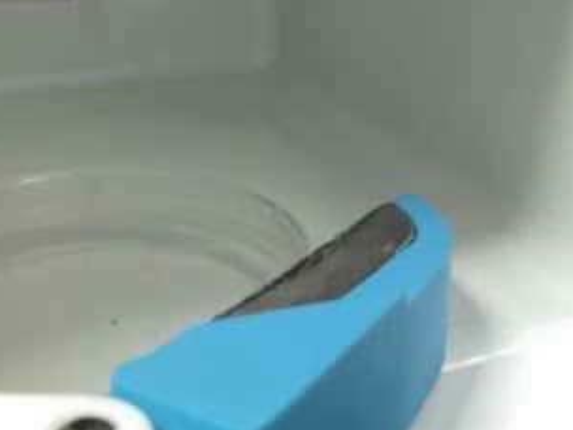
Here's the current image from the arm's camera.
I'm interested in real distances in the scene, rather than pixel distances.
If I drew a straight line from point (42, 68) to point (32, 0), how long would it be? A rough figure will do. Answer: 1in
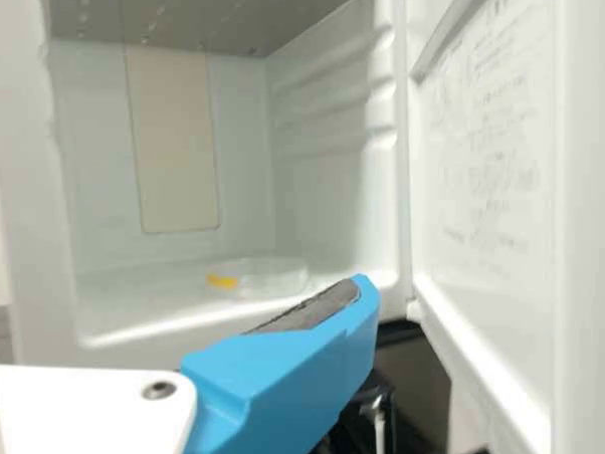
If I drew a straight line from point (183, 255) to the dish at (272, 277), how long would it be? A rough figure will do. Answer: 10in
